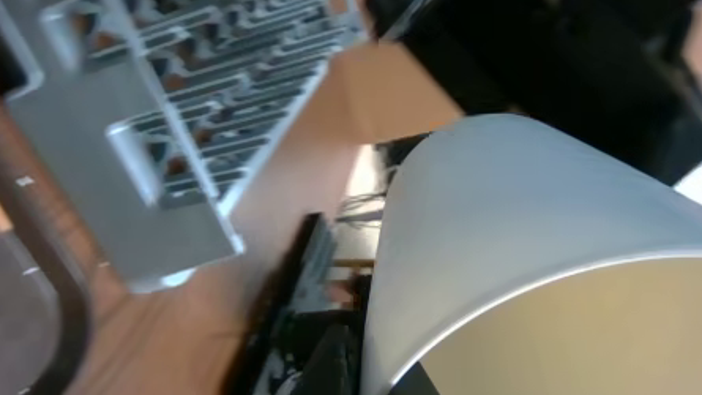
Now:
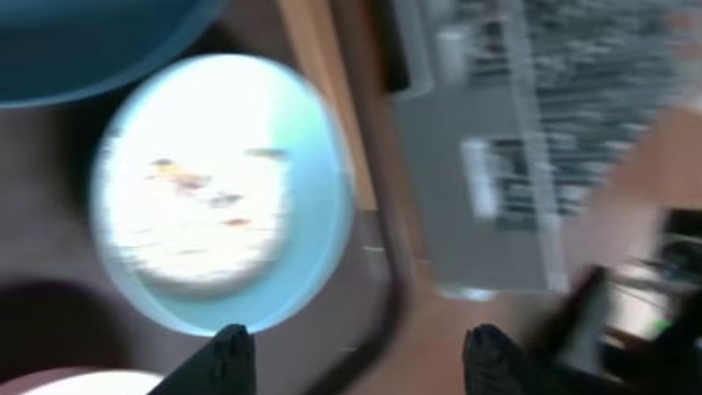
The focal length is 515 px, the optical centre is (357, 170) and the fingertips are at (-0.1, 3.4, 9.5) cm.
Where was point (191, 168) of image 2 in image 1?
out of view
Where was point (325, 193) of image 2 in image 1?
out of view
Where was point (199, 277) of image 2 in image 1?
out of view
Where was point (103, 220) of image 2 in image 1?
out of view
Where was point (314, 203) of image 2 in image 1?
out of view
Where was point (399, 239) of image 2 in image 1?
[65, 249]
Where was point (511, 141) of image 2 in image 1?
[156, 120]
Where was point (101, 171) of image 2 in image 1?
out of view
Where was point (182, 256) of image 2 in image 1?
out of view
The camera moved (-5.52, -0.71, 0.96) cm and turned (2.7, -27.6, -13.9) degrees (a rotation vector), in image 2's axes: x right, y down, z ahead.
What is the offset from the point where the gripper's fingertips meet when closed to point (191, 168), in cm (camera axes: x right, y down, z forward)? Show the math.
Match in image 1: out of view, so can't triangulate
Depth ≈ 24.4 cm
Right of the camera = (x − centre x) × depth / focal length = (191 − 357) × 24.4 / 515 = -7.9 cm
Down from the camera = (y − centre y) × depth / focal length = (168 − 170) × 24.4 / 515 = -0.1 cm
Offset = (right, down, depth) − fingertips = (-7.9, -0.1, 24.4) − (-0.1, 3.4, 9.5) = (-7.8, -3.5, 14.9) cm
Between the fingers? no
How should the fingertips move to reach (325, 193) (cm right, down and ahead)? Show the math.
Match in image 1: out of view, so can't triangulate
Depth ≈ 27.3 cm
Right of the camera = (x − centre x) × depth / focal length = (325 − 357) × 27.3 / 515 = -1.7 cm
Down from the camera = (y − centre y) × depth / focal length = (193 − 170) × 27.3 / 515 = 1.2 cm
Offset = (right, down, depth) − fingertips = (-1.7, 1.2, 27.3) − (-0.1, 3.4, 9.5) = (-1.6, -2.2, 17.8) cm
Between the fingers? no
